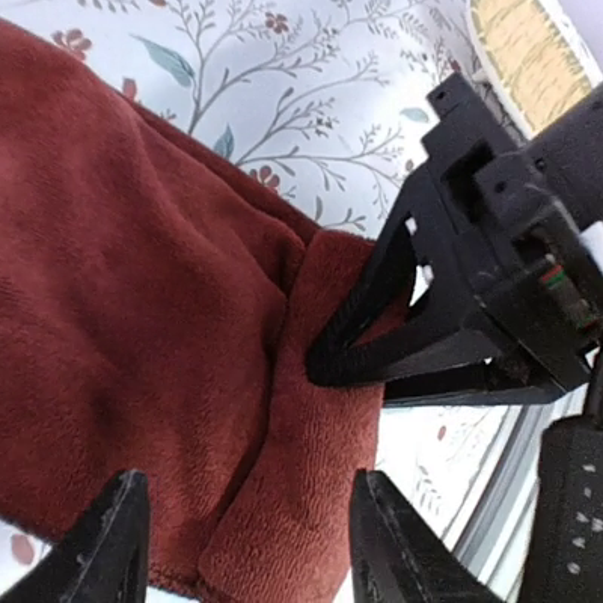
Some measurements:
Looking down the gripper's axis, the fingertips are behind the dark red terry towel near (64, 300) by 6.8 centimetres.
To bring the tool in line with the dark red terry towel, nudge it left.
